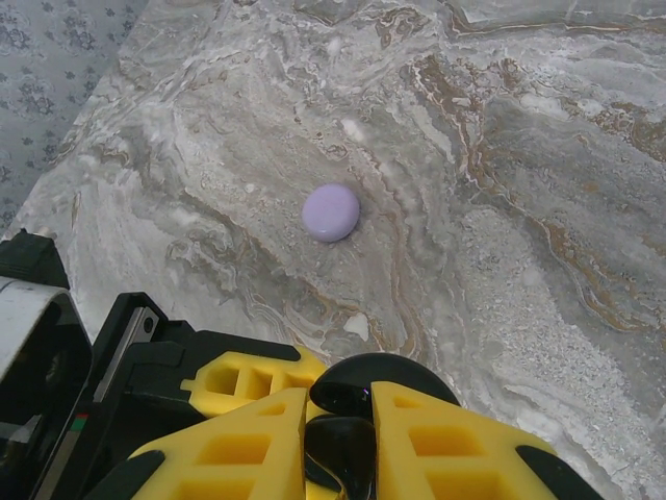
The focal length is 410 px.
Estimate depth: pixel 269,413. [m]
About 0.079 m.
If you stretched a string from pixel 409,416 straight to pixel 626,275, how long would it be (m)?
Around 0.246 m.
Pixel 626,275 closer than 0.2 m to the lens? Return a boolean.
False
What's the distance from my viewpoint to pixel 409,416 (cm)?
Depth: 7.4 cm.
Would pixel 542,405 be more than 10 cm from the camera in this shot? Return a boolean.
True
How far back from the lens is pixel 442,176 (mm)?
Roughly 324 mm from the viewpoint.
